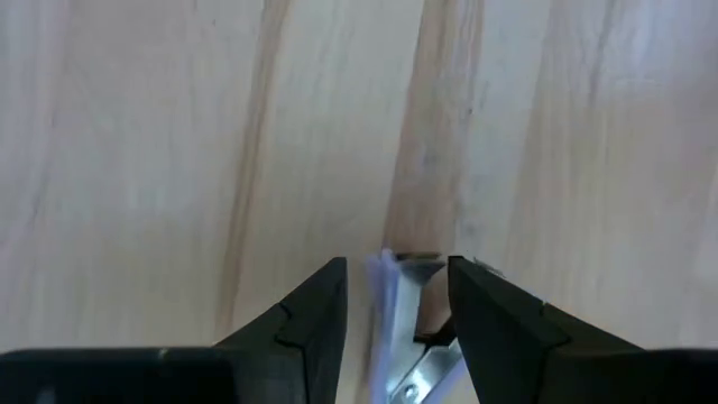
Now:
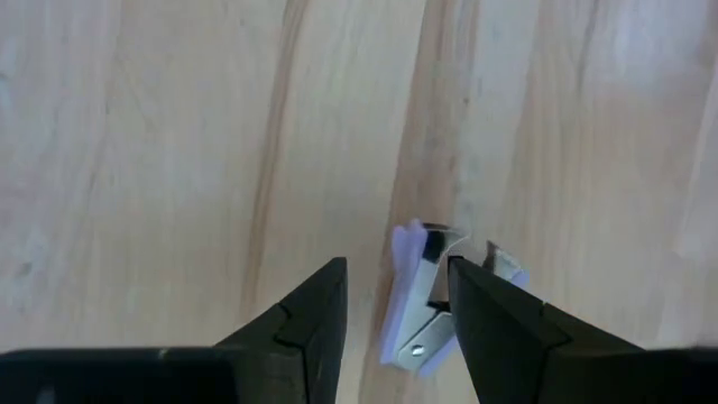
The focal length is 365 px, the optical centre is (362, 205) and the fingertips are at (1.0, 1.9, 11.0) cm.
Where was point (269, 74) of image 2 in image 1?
[246, 80]
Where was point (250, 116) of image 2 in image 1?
[224, 126]
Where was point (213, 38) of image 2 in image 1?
[180, 41]
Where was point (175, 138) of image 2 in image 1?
[134, 151]
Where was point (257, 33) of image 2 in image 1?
[232, 35]
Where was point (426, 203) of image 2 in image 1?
[424, 227]
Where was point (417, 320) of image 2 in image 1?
[407, 359]
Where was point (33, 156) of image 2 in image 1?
out of view
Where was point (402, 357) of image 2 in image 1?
[395, 400]
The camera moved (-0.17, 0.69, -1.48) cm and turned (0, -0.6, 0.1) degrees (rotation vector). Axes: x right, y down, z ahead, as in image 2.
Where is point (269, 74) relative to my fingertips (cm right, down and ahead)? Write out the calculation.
In image 1: (246, 80)
Lens distortion: small
With the camera's turn undone = (246, 80) rotated by (0, 0.6, -0.1) degrees = (250, 81)
Disparity in x = 250 - 269 = -19 px
Pixels from centre = 250 - 362 = -112 px
Depth = (focal length · move right - pixels from centre · move ahead) / disparity = (365 · (-0.17) - (-112) · (-1.48)) / (-19) = (-62.05 - 165.76) / (-19) = -227.81 / (-19) = 12.0 cm
Right of the camera = (x - centre x) · depth / focal length = (269 - 362) · 12.0 / 365 = -3.1 cm
Down from the camera = (y - centre y) · depth / focal length = (74 - 205) · 12.0 / 365 = -4.3 cm
From the fingertips = (right, down, depth) - fingertips = (-3.1, -4.3, 12.0) - (1.0, 1.9, 11.0) = (-4.1, -6.2, 1.0) cm
Between the fingers? no
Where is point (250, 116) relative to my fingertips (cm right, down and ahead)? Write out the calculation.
In image 1: (224, 126)
Lens distortion: small
With the camera's turn undone = (224, 126) rotated by (0, 0.6, -0.1) degrees = (228, 127)
Disparity in x = 228 - 250 = -22 px
Pixels from centre = 228 - 362 = -134 px
Depth = (focal length · move right - pixels from centre · move ahead) / disparity = (365 · (-0.17) - (-134) · (-1.48)) / (-22) = (-62.05 - 198.32) / (-22) = -260.37 / (-22) = 11.8 cm
Right of the camera = (x - centre x) · depth / focal length = (250 - 362) · 11.8 / 365 = -3.6 cm
Down from the camera = (y - centre y) · depth / focal length = (116 - 205) · 11.8 / 365 = -2.9 cm
From the fingertips = (right, down, depth) - fingertips = (-3.6, -2.9, 11.8) - (1.0, 1.9, 11.0) = (-4.6, -4.8, 0.8) cm
Between the fingers? no
